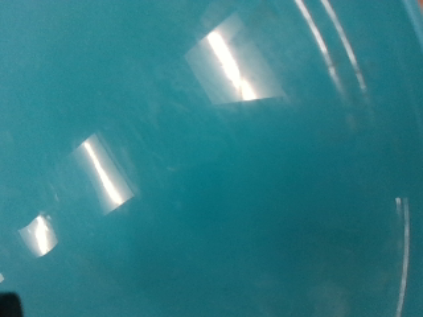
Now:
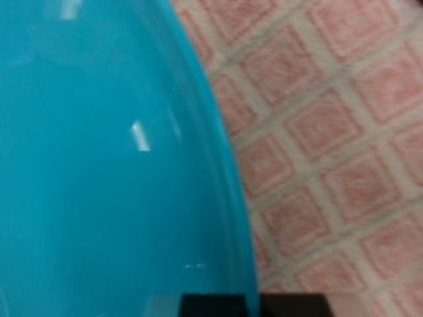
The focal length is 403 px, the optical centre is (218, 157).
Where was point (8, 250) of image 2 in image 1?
[0, 154]
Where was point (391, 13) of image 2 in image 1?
out of view
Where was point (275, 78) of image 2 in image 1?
out of view
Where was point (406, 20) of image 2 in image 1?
out of view
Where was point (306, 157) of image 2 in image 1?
out of view
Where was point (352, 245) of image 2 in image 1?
out of view
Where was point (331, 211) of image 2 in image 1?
out of view
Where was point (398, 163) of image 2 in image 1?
out of view
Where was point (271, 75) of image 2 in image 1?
out of view
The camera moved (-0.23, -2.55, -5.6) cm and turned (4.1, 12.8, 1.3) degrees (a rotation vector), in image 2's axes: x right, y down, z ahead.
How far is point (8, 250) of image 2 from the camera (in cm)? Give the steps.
In image 1: (0, 154)
Lens distortion: small
With the camera's turn undone = (0, 154) rotated by (-4.1, -12.8, -1.3) degrees = (-135, 192)
Disparity in x = -135 - 8 = -143 px
Pixels from centre = -135 - 218 = -353 px
Depth = (focal length × move right - pixels from centre × move ahead) / disparity = (403 × (-0.23) - (-353) × (-5.6)) / (-143) = (-92.69 - 1976.8) / (-143) = -2069.49 / (-143) = 14.5 cm
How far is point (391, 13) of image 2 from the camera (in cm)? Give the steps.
In image 1: out of view, so can't triangulate
Depth by eye ≈ 10.6 cm
